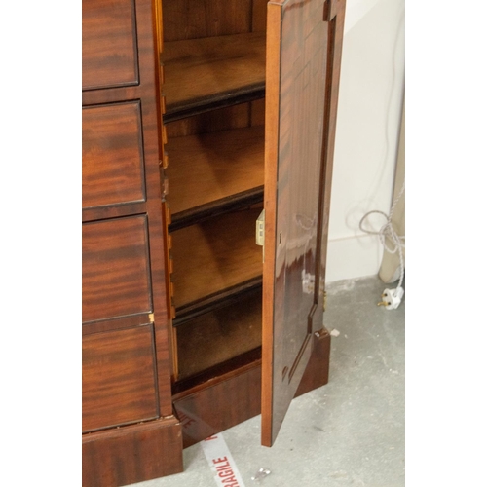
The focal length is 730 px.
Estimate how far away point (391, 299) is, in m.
2.338
